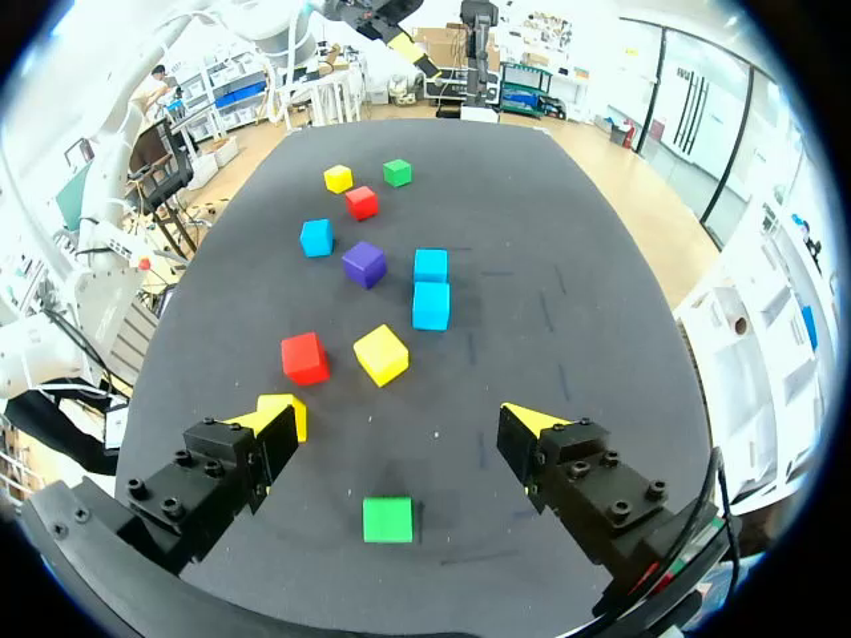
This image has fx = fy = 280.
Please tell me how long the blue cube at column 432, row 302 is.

4.2 centimetres.

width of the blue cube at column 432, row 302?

3.0 centimetres.

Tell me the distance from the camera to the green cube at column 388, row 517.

13.9 centimetres.

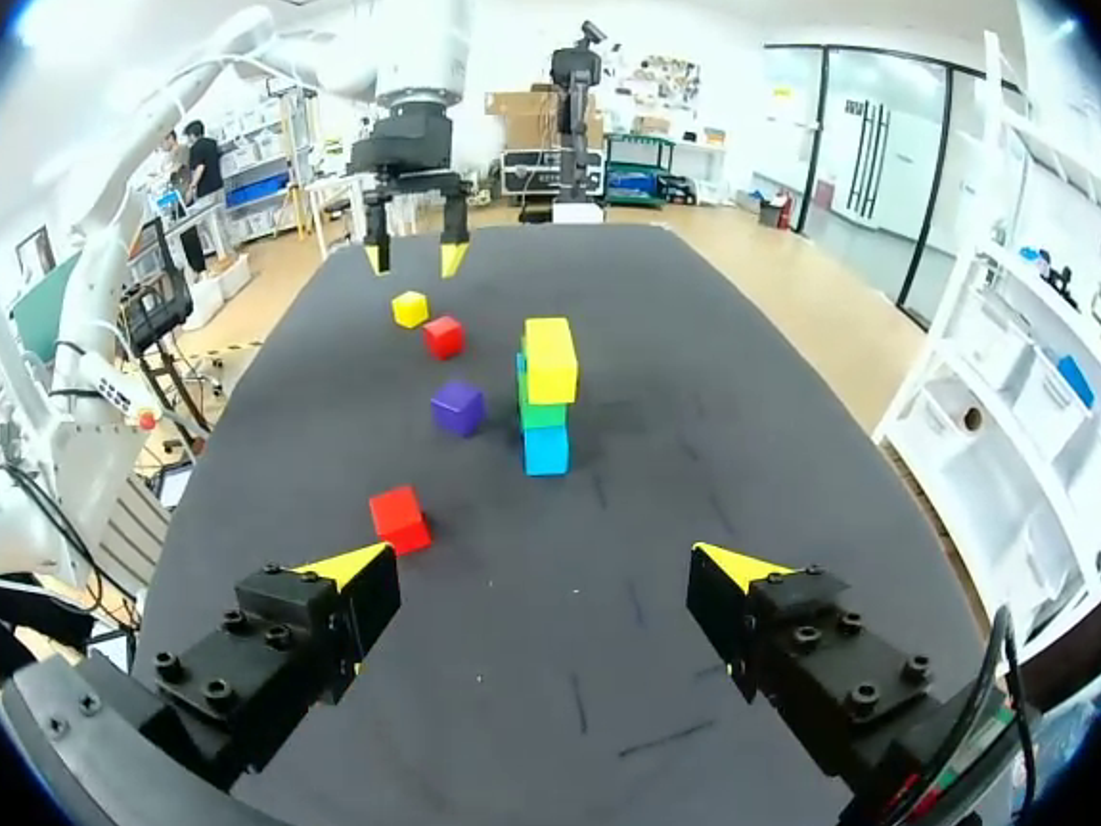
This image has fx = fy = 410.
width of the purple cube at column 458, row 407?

4.0 centimetres.

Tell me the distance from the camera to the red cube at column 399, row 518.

23.0 centimetres.

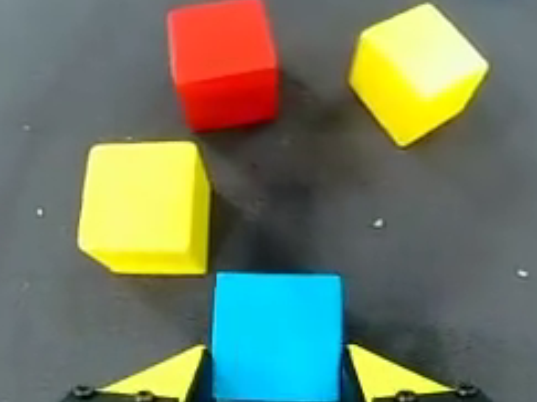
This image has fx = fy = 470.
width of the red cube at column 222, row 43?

3.1 centimetres.

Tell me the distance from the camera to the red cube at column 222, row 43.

13.3 centimetres.

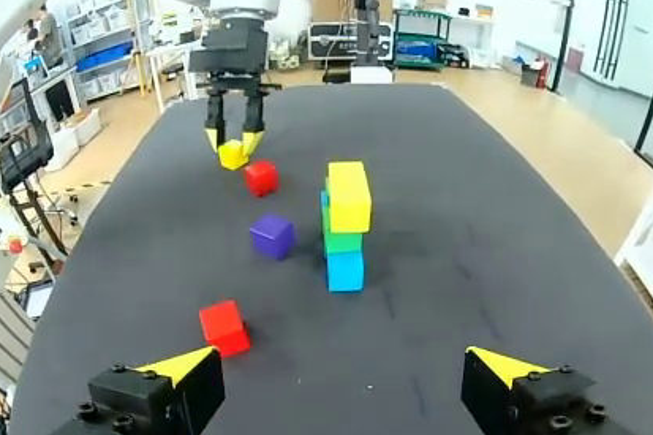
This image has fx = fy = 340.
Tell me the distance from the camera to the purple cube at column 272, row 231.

31.1 centimetres.

